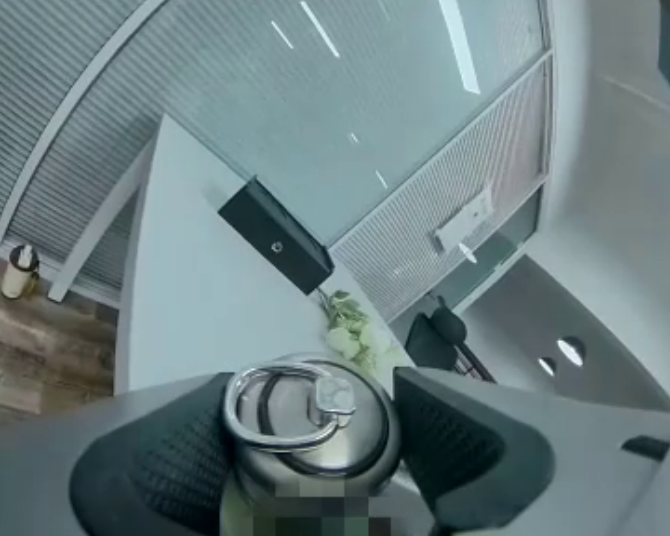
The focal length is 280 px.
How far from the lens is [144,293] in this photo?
0.208 meters

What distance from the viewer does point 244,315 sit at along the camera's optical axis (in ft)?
1.084

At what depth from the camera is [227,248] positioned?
41.2 cm

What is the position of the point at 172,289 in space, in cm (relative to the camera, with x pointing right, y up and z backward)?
(-15.5, -2.3, -24.5)

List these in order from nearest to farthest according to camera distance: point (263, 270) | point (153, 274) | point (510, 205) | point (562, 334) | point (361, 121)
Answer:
point (153, 274)
point (263, 270)
point (361, 121)
point (510, 205)
point (562, 334)

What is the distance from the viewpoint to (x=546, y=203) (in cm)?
224.4

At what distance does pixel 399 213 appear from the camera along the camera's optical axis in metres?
1.373

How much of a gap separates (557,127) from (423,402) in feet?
7.634

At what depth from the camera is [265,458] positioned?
0.070m

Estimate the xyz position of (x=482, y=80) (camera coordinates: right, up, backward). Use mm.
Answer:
(693, 833, -1048)

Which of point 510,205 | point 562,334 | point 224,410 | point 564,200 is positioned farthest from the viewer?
point 562,334

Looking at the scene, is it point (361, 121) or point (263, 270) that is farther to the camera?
point (361, 121)

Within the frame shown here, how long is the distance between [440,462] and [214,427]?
0.212 feet

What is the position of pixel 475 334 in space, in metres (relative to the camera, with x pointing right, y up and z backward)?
(1.866, -0.898, -3.561)

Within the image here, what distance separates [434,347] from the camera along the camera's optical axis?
138.6cm

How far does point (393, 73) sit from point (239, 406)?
1090mm

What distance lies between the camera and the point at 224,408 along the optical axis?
0.249 ft

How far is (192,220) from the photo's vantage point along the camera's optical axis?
373 millimetres

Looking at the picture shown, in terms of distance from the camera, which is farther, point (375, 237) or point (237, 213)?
point (375, 237)

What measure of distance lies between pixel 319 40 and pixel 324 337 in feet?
2.678

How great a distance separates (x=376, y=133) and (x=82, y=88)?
0.964 m

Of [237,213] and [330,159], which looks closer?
[237,213]

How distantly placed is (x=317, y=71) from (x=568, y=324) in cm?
393.0
